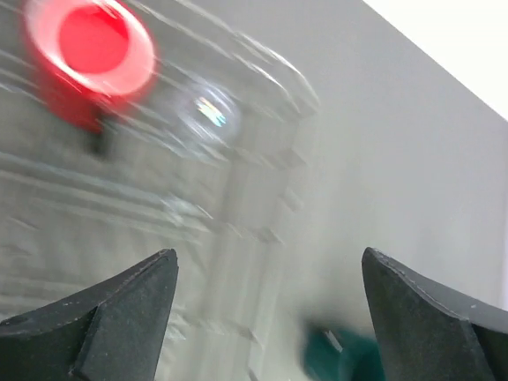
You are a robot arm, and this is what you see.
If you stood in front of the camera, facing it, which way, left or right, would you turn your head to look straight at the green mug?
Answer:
left
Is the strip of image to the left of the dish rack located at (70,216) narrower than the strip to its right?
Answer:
yes
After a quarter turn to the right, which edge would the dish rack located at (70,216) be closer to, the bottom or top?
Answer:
top
